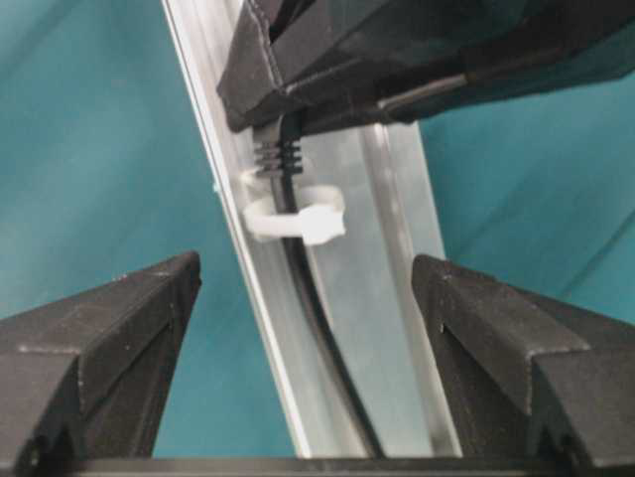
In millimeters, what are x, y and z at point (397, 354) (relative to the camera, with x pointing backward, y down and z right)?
(-215, 35, 28)

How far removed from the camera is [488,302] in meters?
0.109

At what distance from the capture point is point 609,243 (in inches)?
9.83

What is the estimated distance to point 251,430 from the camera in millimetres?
227

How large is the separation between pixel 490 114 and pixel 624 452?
0.568 ft

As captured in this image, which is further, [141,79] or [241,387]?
[241,387]

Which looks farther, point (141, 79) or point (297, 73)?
point (141, 79)

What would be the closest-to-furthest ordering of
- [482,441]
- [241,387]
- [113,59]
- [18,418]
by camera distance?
1. [18,418]
2. [482,441]
3. [113,59]
4. [241,387]

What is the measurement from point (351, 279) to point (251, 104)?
8.0cm

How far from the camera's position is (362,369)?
0.697 feet

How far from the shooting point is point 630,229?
250 mm

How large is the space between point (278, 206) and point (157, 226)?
0.061 meters

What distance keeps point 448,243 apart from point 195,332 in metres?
0.094

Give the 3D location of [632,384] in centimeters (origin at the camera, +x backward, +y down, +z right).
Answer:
(-7.8, 1.6, 3.9)

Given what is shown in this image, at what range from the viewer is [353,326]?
20.8cm

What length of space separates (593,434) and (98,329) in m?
0.066

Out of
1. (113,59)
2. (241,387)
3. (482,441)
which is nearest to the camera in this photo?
(482,441)

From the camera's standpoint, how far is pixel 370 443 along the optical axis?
8.23 inches

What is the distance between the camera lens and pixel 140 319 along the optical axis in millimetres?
107

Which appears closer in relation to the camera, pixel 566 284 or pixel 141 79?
pixel 141 79

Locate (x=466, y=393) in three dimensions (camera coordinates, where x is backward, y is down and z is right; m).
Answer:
(-0.123, 0.028, 0.029)

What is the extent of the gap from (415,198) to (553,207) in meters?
0.071

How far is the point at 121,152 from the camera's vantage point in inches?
7.69
